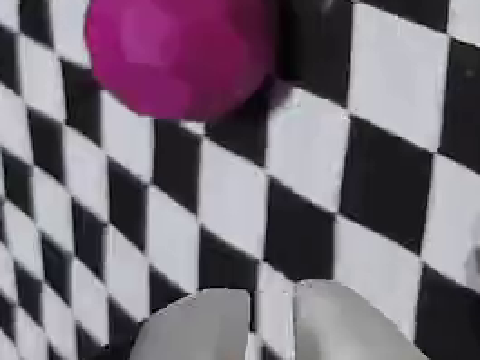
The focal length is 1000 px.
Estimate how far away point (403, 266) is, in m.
0.17
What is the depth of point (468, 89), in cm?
14.9
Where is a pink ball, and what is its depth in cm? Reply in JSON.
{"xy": [180, 22], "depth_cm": 16.2}
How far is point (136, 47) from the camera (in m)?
0.16
